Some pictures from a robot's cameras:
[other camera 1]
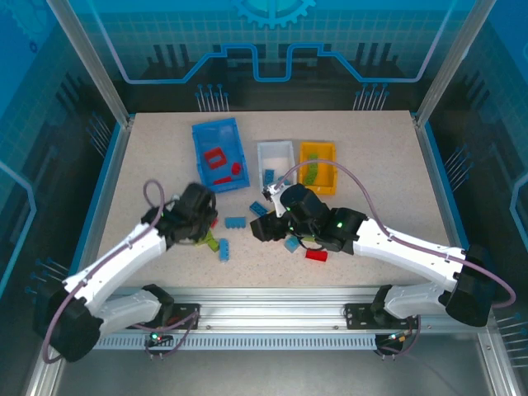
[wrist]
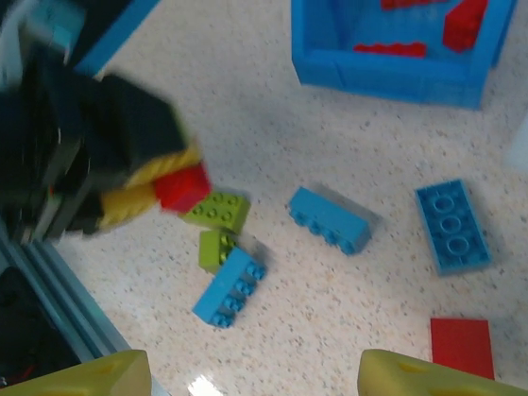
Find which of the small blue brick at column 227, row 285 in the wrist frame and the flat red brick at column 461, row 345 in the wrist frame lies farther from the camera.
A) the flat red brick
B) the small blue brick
B) the small blue brick

